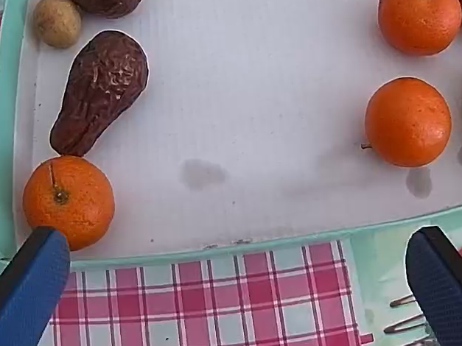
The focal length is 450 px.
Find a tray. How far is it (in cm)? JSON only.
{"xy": [255, 18], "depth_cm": 21.5}
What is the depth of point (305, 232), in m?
0.174
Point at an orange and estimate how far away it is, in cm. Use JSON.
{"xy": [418, 15], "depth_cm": 17.9}
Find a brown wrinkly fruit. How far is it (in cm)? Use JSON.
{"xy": [107, 75], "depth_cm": 17.3}
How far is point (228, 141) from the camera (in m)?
0.190
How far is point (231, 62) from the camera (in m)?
0.205
